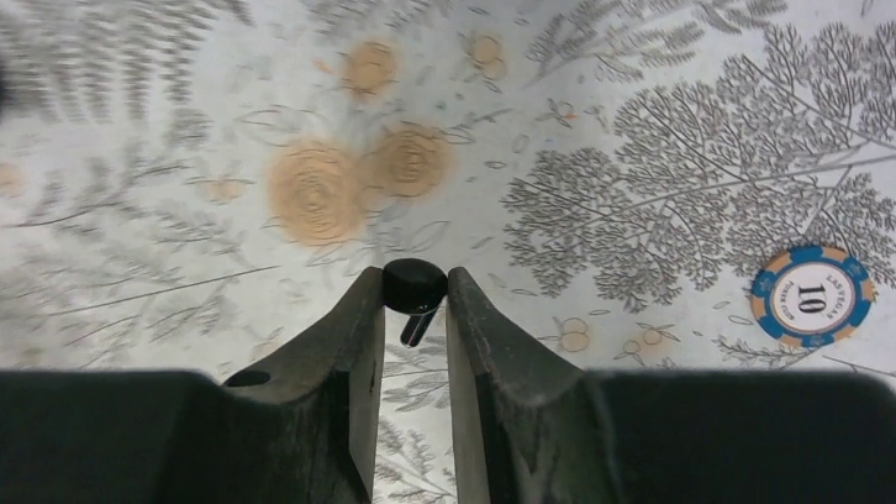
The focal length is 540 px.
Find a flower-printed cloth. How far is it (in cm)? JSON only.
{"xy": [585, 103], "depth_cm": 19.7}
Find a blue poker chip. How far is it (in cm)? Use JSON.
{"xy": [815, 287], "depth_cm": 19.5}
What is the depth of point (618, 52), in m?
0.192
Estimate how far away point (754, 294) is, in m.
0.200
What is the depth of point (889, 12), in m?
0.175
